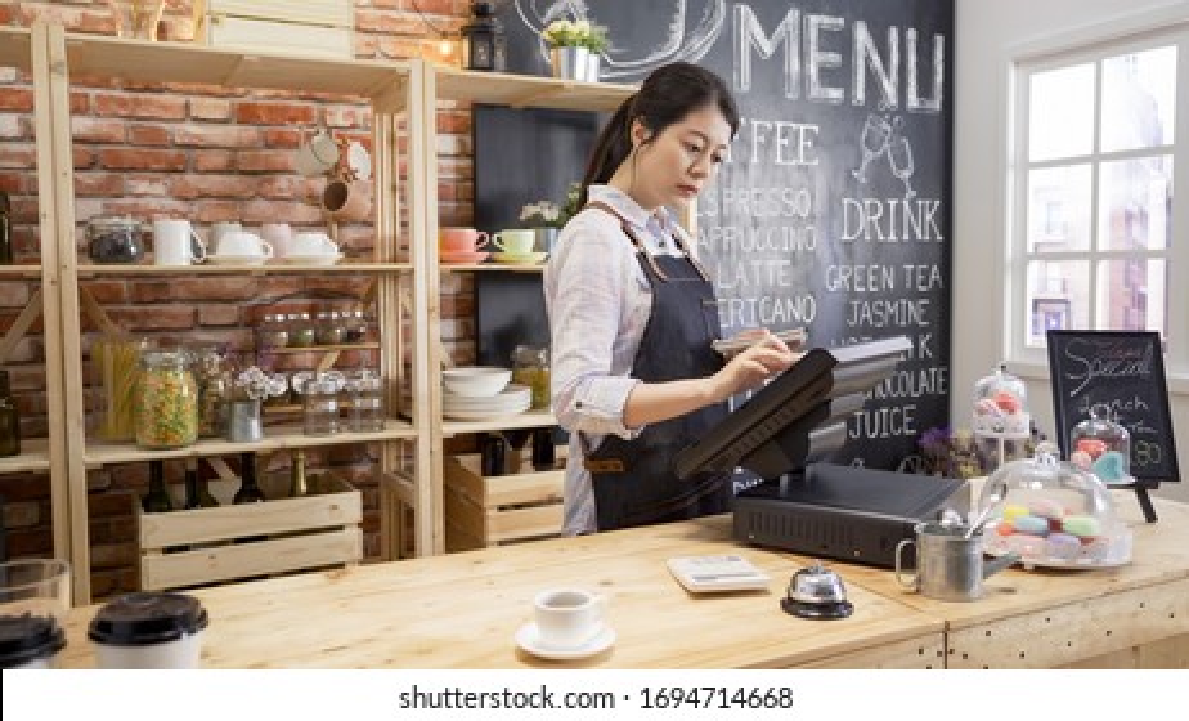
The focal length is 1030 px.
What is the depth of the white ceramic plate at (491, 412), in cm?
306.2
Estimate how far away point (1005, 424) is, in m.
2.516
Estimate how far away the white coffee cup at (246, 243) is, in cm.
273.7
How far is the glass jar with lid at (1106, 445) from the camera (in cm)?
195.4
